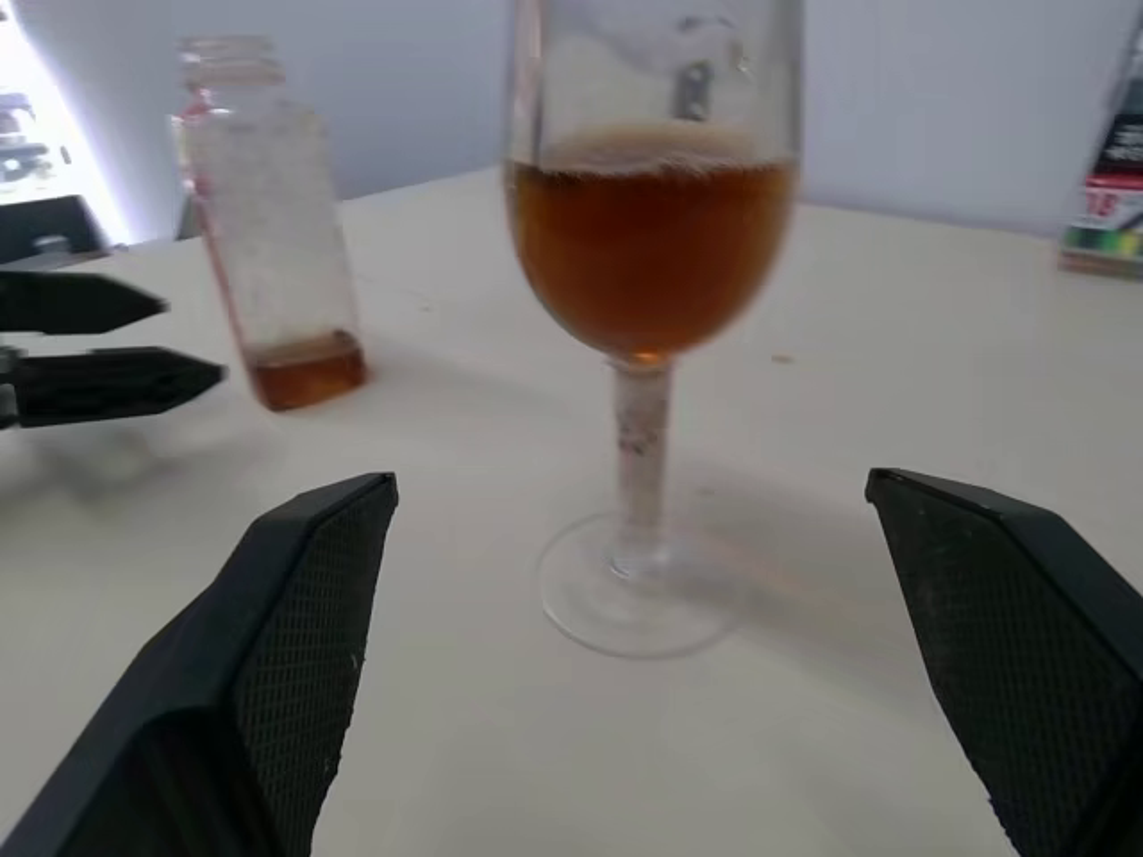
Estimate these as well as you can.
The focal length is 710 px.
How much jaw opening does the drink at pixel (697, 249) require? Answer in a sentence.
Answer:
From the image, the width of the drink at pixel (697, 249) is estimated at 6.3 cm.
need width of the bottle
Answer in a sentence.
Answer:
From the image, the width of the bottle is estimated at 6.0 cm.
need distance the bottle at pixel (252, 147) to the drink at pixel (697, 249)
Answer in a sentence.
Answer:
The Euclidean distance from the bottle at pixel (252, 147) to the drink at pixel (697, 249) measures 22.9 cm.
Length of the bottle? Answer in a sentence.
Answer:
The length of the bottle is about 16.1 cm.
